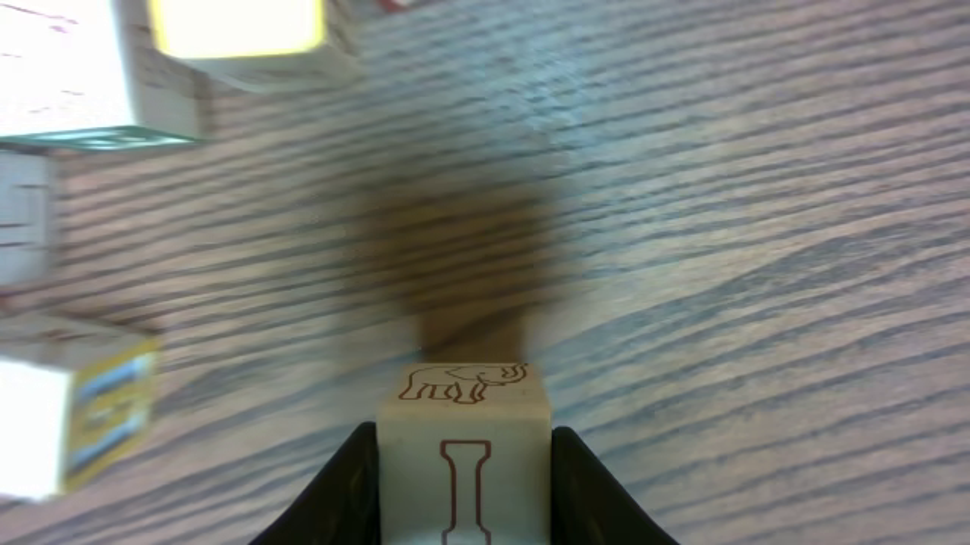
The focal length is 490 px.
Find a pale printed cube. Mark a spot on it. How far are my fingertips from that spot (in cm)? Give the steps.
Where the fingertips would meet: pixel (479, 450), depth ≈ 9.5 cm
Pale printed cube: pixel (466, 414), depth ≈ 8.3 cm
Forward = object depth − fingertip depth = 8.3 − 9.5 = -1.2 cm
Right of the fingertips ≈ -0.2 cm
Down from the fingertips ≈ -1.1 cm
Straight-line distance = √(forward² + right² + down²) = √((-1.2)² + (-0.2)² + (-1.1)²) = 1.6 cm
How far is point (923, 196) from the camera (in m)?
0.12
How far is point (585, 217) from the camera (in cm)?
12.3
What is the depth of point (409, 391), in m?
0.09
